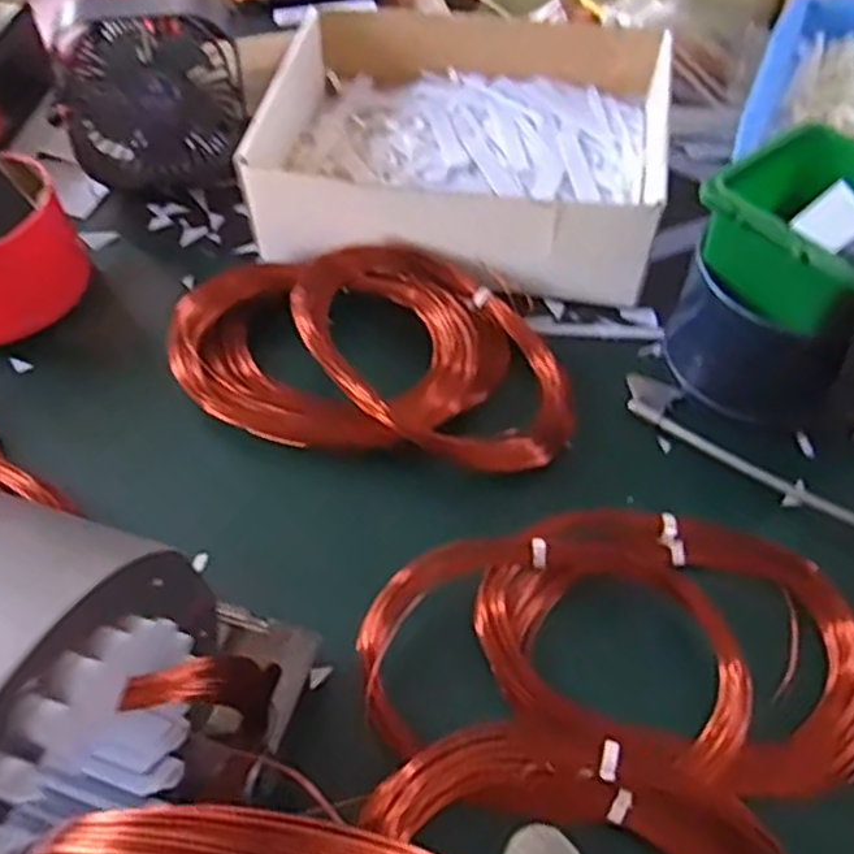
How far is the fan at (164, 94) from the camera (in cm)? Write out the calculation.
Edges: (60, 106), (246, 106)
Real size ≈ 12.5 cm
Apparent size = 246 - 60 = 186 px
Focal length ≈ 840 px
Distance from the camera = focal length * real size / apparent size = 840 * 12.5 / 186 = 56.5 cm
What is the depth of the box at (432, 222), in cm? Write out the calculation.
Edges: (243, 138), (668, 190)
Real size ≈ 27.4 cm
Apparent size = sqrt((668 - 243)^2 + (190 - 138)^2) = 428 px
Distance from the camera = focal length * real size / apparent size = 840 * 27.4 / 428 = 53.8 cm
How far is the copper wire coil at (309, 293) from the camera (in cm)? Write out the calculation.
Edges: (170, 328), (568, 380)
Real size ≈ 22.3 cm
Apparent size = sqrt((568 - 170)^2 + (380 - 328)^2) = 401 px
Distance from the camera = focal length * real size / apparent size = 840 * 22.3 / 401 = 46.7 cm
